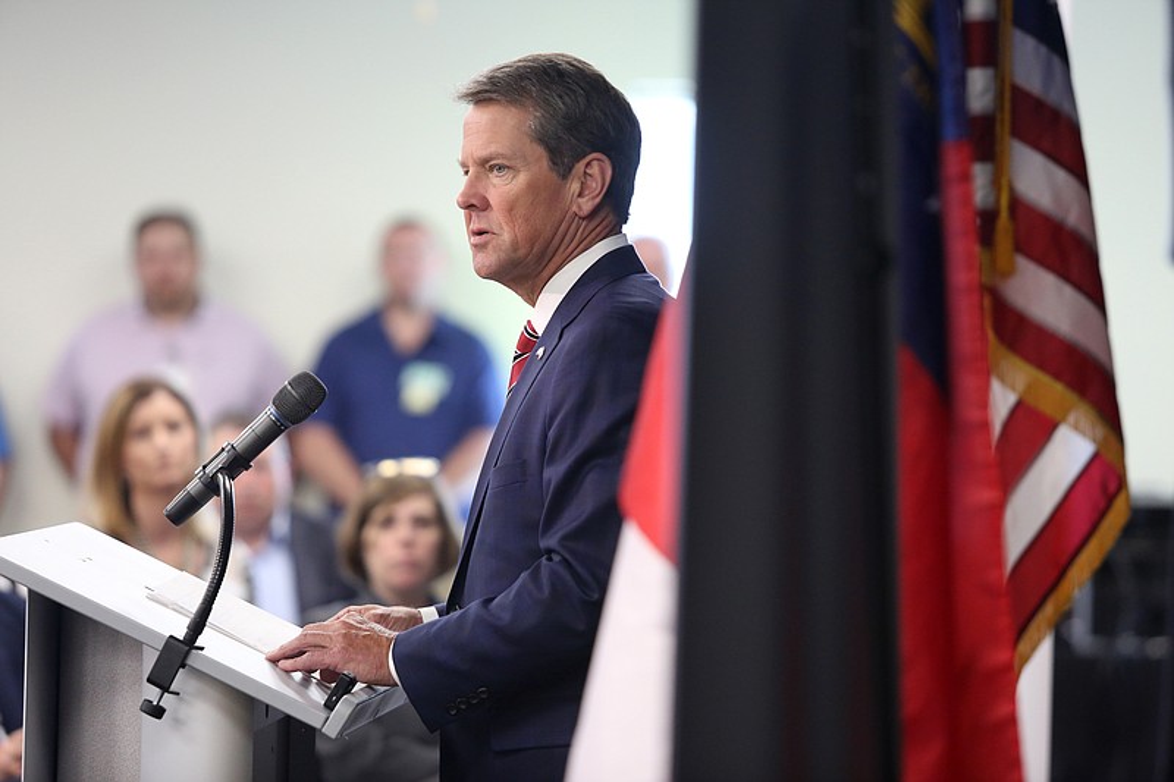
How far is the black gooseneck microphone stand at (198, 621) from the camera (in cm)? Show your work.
Opposite edges: (233, 480), (148, 717)
Actual size parallel to the image plane ≈ 24.0 cm
Apparent size = √((233 − 148)² + (717 − 480)²) = 252 px
Focal length ≈ 4750 px
Depth = focal length × actual size ÷ apparent size = 4750 × 24.0 ÷ 252 = 452.4 cm
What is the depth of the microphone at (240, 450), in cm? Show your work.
Opposite edges: (171, 523), (320, 379)
Actual size parallel to the image plane ≈ 20.2 cm
Apparent size = √((320 − 171)² + (523 − 379)²) = 207 px
Depth = focal length × actual size ÷ apparent size = 4750 × 20.2 ÷ 207 = 463.5 cm
